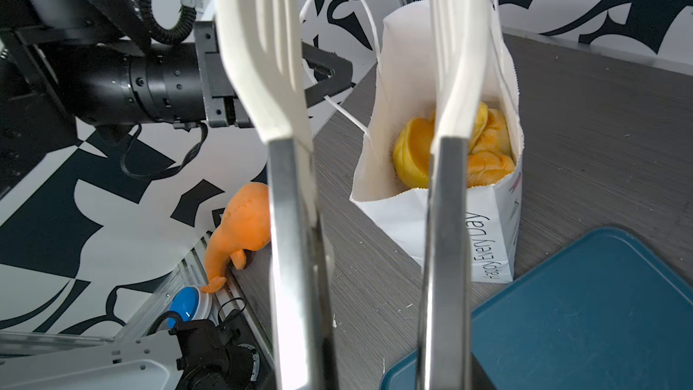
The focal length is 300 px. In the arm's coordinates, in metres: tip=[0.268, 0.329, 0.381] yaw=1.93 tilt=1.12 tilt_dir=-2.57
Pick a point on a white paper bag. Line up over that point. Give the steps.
White paper bag: pixel (393, 206)
Going straight down, the gripper lands at: (374, 341)
Offset right in the image ~ -0.032 m (as if seen from straight overhead; perspective puts the point's pixel right of the landing spot)
Offset up in the image ~ 0.105 m
Image right, in the arm's axes = (cos(yaw), sin(yaw)) = (cos(1.93), sin(1.93)) = (-0.352, 0.936)
Image up, in the arm's axes = (-sin(yaw), cos(yaw)) = (-0.936, -0.352)
Move = offset right * image right + offset up * image up = -0.032 * (-0.352, 0.936) + 0.105 * (-0.936, -0.352) = (-0.087, -0.067) m
New position = tip + move = (0.268, 0.329) + (-0.087, -0.067) = (0.181, 0.262) m
Distance to move = sqrt((-0.087)**2 + (-0.067)**2) = 0.110 m
Lined up before moving (within 0.02 m)? 0.110 >= 0.02, so no
